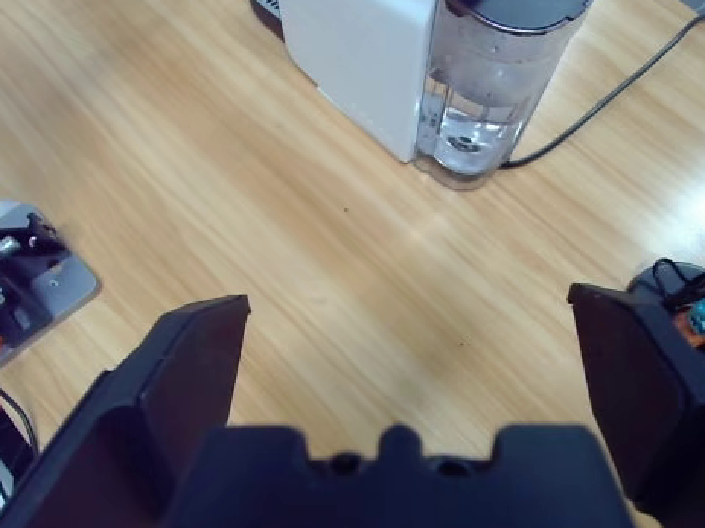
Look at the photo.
Any idea how far point (x=277, y=200) is from point (x=344, y=399)? [centimetres]

around 19 centimeters

Give the depth of point (x=360, y=373) relative to the camera. [centimetres]

around 36 centimeters

Let me know the depth of point (x=277, y=200). [centimetres]

around 43 centimeters

Report the point-to-point distance between point (x=550, y=390) and point (x=360, y=373). [centimetres]

around 16 centimeters

At what distance from the camera does point (x=344, y=399) appear? [centimetres]

around 35 centimeters

Can you tell me which is farther away, point (x=335, y=239) or point (x=550, y=390)?

point (x=335, y=239)

Depth reading at point (x=666, y=254)? [centimetres]

around 40 centimeters

